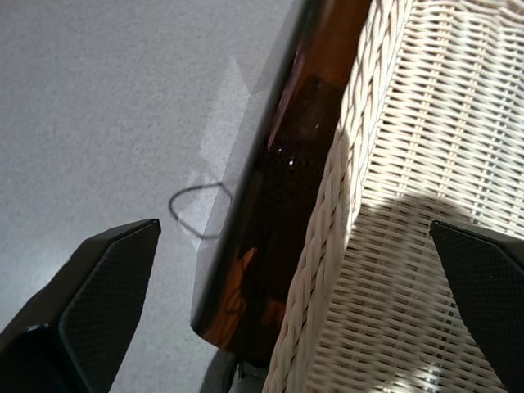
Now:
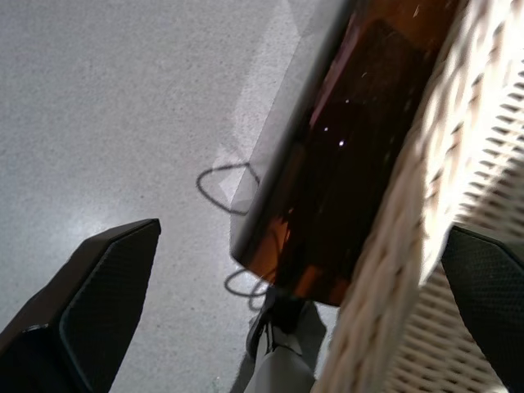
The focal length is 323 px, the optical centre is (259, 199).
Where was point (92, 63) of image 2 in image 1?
[55, 127]
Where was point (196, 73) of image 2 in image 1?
[156, 131]
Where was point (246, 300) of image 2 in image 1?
hidden
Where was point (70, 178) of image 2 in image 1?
[36, 238]
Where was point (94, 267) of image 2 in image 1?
on the gripper
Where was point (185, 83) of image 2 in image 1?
[147, 142]
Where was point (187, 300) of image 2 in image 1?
[163, 348]
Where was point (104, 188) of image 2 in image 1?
[72, 246]
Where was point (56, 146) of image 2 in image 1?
[21, 209]
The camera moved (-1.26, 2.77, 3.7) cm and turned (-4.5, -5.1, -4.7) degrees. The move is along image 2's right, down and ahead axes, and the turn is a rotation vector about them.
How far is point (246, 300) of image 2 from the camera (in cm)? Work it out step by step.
Match in image 1: hidden, so can't triangulate
Estimated depth ≈ 49.2 cm
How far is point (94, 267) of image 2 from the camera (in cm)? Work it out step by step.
Match in image 1: it moves with the camera, so can't triangulate
Estimated depth ≈ 7.3 cm
